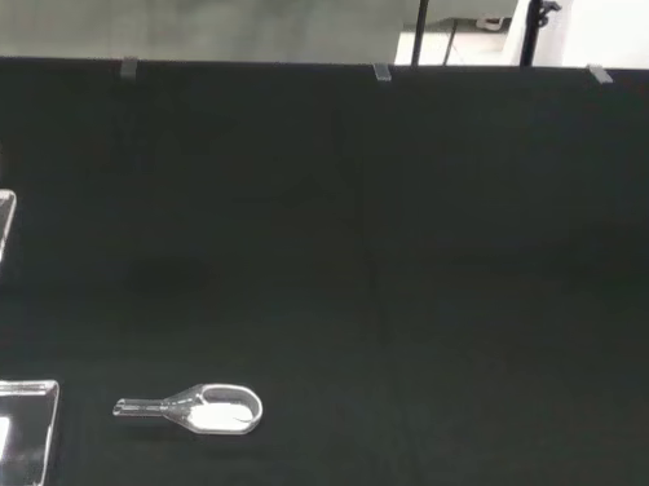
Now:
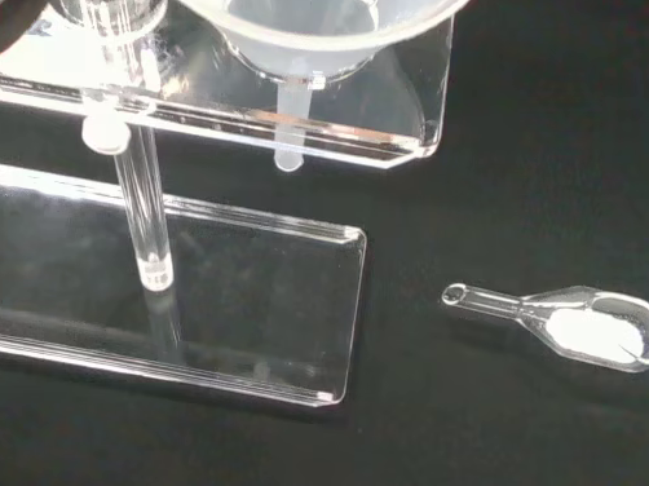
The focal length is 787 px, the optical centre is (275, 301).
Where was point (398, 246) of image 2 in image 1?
[84, 388]
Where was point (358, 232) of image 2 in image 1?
[53, 383]
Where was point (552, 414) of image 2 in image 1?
[194, 470]
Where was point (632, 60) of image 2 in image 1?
[240, 254]
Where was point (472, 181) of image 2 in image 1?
[135, 340]
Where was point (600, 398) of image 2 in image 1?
[226, 454]
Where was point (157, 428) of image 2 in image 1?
out of view
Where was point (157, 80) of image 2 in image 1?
out of view
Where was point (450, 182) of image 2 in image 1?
[120, 343]
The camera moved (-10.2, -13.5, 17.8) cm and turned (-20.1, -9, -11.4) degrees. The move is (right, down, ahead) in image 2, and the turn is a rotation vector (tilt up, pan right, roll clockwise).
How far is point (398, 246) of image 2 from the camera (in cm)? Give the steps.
Match in image 1: (84, 388)
Lens distortion: small
With the camera's turn undone = (84, 388) rotated by (20.1, 9, 11.4) degrees = (222, 83)
Disparity in x = 222 - 398 = -176 px
Pixels from centre = 222 - 275 = -53 px
Depth = (focal length · move right - pixels from centre · move ahead) / disparity = (787 · (-10.2) - (-53) · 17.8) / (-176) = (-8027.4 - (-943.4)) / (-176) = -7084 / (-176) = 40.2 cm
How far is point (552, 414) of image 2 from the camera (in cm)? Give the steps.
Match in image 1: (194, 470)
Lens distortion: small
With the camera's turn undone = (194, 470) rotated by (20.1, 9, 11.4) degrees = (315, 185)
Disparity in x = 315 - 552 = -237 px
Pixels from centre = 315 - 275 = 40 px
Depth = (focal length · move right - pixels from centre · move ahead) / disparity = (787 · (-10.2) - 40 · 17.8) / (-237) = (-8027.4 - 712) / (-237) = -8739.4 / (-237) = 36.9 cm
